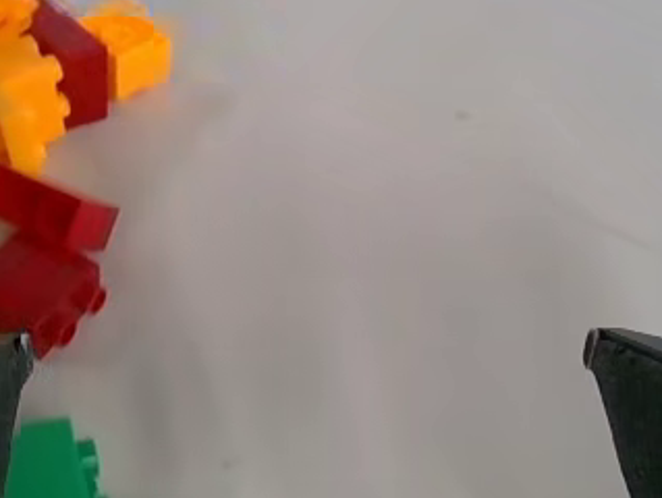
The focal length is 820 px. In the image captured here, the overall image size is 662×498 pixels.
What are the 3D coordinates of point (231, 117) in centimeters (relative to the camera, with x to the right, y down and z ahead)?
(-3.9, -5.1, 32.4)

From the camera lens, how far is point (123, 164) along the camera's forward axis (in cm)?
29.1

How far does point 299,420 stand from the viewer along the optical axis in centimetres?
22.5

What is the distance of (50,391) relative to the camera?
21.6 centimetres

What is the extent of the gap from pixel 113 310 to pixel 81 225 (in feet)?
0.09

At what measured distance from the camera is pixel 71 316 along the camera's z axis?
0.727 ft

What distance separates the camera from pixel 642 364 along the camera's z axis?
0.09 m

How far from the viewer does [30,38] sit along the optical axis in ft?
0.92

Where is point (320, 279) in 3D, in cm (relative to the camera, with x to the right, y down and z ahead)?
(-0.4, 1.0, 26.6)

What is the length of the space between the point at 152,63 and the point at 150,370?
137mm

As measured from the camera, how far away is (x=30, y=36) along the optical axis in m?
0.29

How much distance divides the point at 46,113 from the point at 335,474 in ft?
0.51

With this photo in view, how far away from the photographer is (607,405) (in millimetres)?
102

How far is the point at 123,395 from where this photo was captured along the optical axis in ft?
0.72

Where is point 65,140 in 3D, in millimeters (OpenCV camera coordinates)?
(-97, -39, 296)
